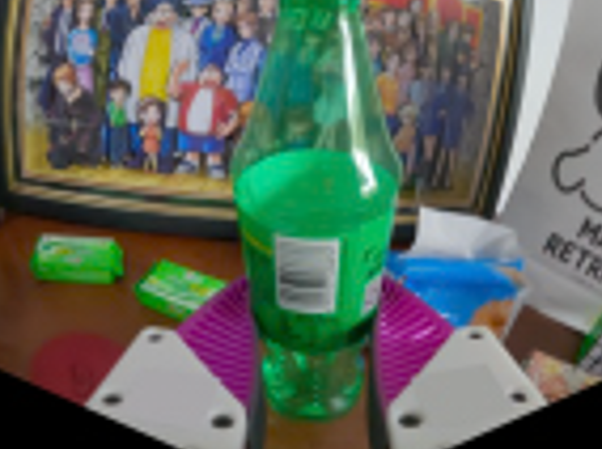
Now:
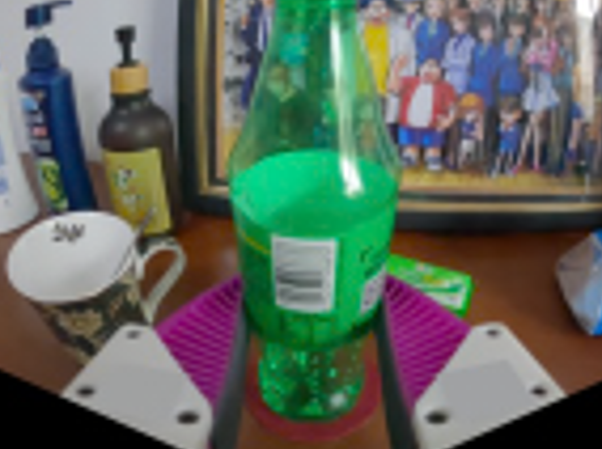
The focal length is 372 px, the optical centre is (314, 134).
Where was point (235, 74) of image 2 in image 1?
[38, 74]
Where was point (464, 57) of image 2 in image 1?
[248, 62]
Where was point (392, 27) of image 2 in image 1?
[176, 31]
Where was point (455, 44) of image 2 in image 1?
[240, 49]
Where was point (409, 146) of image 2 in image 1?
[189, 151]
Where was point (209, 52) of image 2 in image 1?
[16, 53]
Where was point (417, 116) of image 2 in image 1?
[196, 122]
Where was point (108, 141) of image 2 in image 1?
out of view
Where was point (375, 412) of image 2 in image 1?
hidden
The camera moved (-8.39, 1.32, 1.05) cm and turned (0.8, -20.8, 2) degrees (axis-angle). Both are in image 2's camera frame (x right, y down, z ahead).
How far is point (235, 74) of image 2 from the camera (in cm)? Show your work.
Same point in image 1: (38, 74)
Lens distortion: too large to triangulate
Depth by eye ≈ 37.0 cm
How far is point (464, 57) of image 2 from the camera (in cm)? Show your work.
Same point in image 1: (248, 62)
Lens distortion: too large to triangulate
Depth by eye ≈ 34.0 cm
